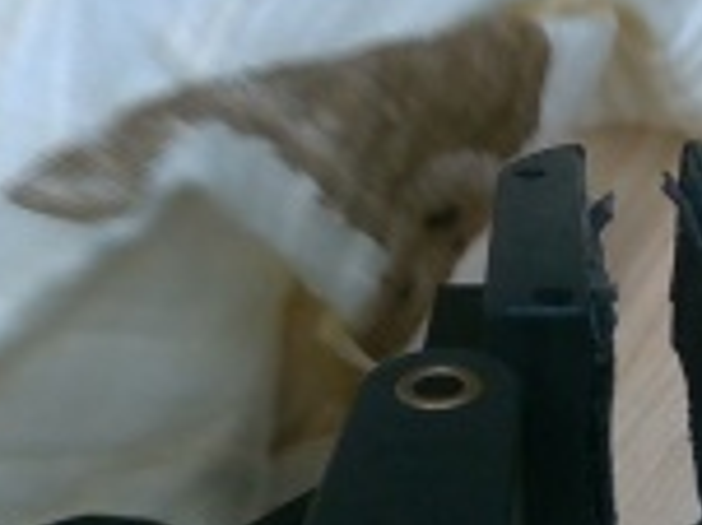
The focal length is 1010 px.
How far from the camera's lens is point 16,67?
17.3 centimetres

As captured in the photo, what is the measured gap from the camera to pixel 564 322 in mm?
77

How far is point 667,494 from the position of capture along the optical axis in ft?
0.493

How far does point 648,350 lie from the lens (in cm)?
16.0

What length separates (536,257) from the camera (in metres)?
0.084

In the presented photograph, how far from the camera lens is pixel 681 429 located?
15.4cm
